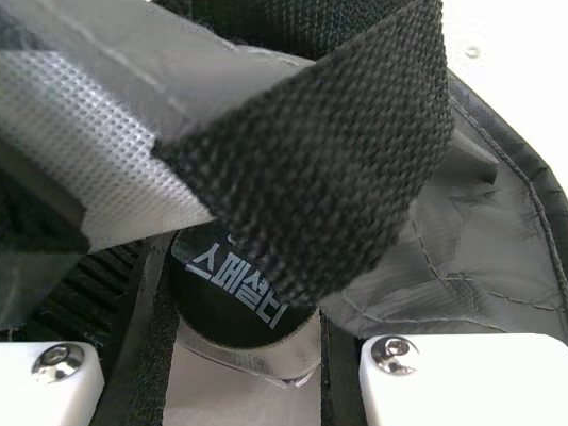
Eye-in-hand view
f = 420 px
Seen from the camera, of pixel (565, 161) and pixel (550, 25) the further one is pixel (550, 25).
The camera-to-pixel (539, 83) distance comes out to 34.1 centimetres.
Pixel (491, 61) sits 36.2 centimetres from the camera.
